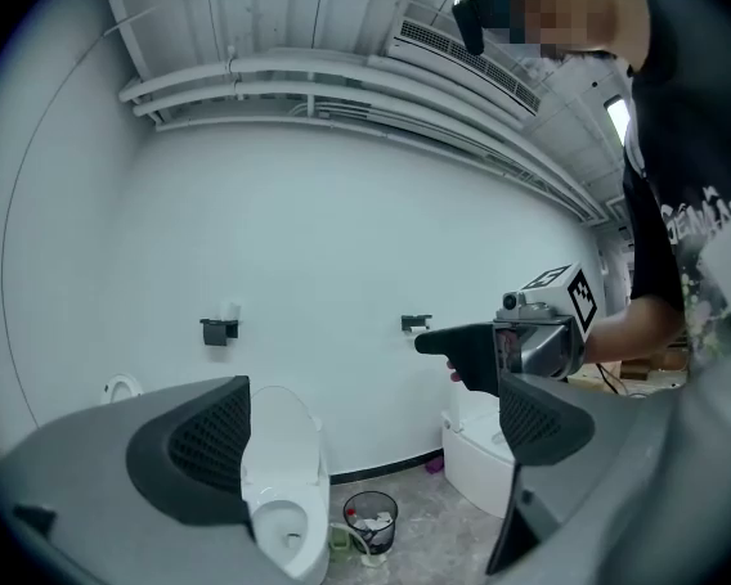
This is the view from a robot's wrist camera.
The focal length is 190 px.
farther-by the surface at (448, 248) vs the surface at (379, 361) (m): 0.21
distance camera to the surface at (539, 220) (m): 1.77
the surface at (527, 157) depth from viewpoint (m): 1.32
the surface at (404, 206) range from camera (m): 1.33
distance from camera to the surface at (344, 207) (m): 1.22
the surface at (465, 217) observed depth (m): 1.45
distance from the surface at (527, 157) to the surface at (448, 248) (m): 1.43
